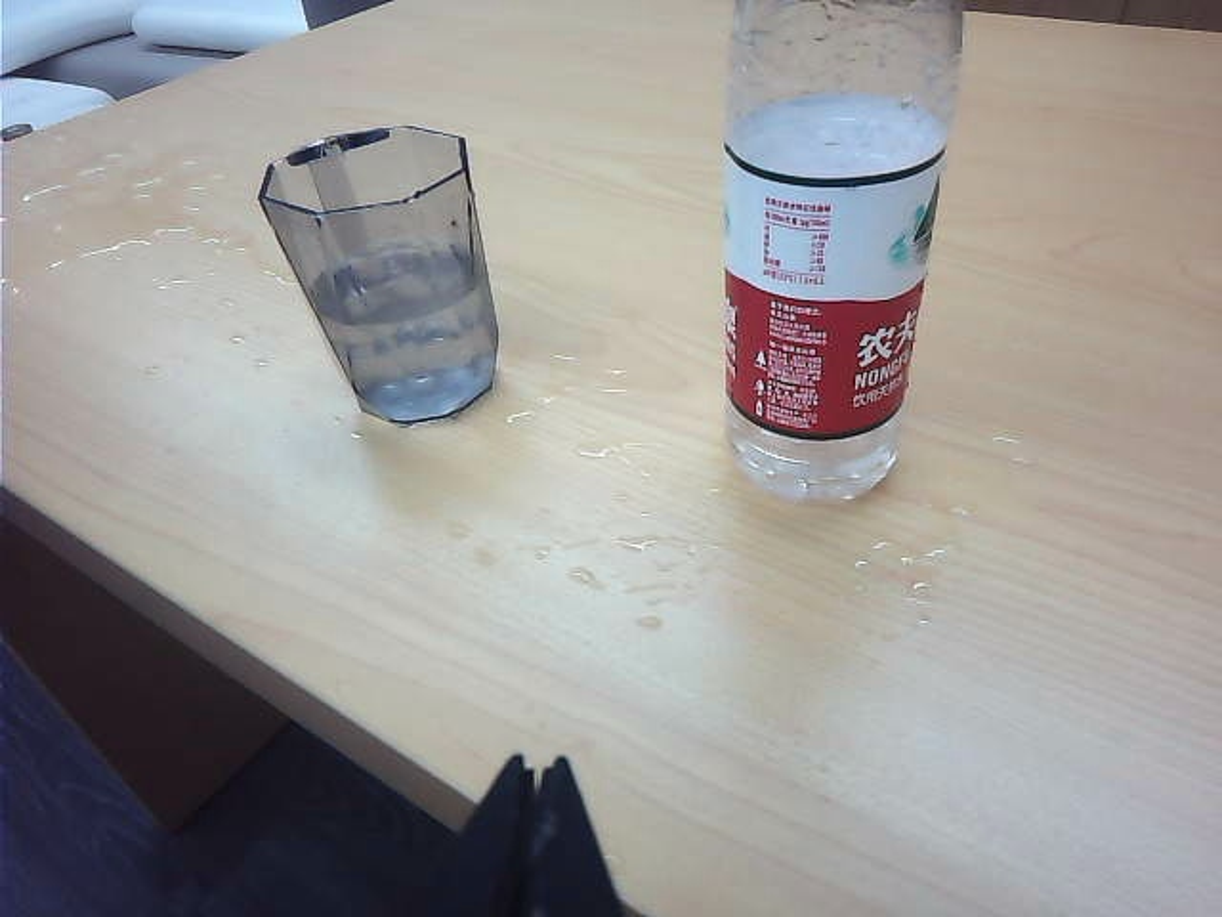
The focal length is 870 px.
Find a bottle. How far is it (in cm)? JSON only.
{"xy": [831, 268], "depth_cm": 24.5}
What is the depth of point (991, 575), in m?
0.288
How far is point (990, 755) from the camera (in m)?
0.241
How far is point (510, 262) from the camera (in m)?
0.484
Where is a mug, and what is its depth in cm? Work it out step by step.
Pixel: (392, 287)
Edges: (355, 130), (406, 423)
Apparent size = √((406 - 355)² + (423 - 130)²) = 297 px
Real size ≈ 12.3 cm
Distance = focal length · real size / apparent size = 870 · 12.3 / 297 = 36.0 cm
